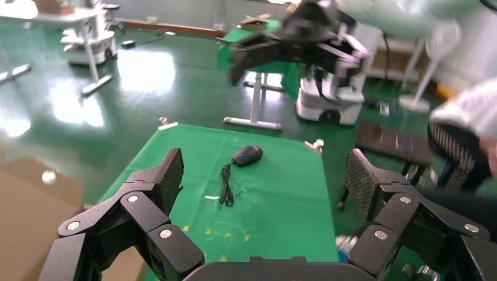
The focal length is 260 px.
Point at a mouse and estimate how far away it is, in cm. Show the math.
Position in the image: (247, 156)
Endpoints: (234, 162), (261, 149)
Size in pixels = sqrt((261 - 234)**2 + (162 - 149)**2) = 30 px
True size ~ 7.7 cm
Distance from the camera = focal length * true size / size in pixels = 260 * 7.7 / 30 = 66.7 cm
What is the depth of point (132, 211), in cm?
9.6
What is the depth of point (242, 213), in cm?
55.0
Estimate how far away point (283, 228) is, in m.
0.523
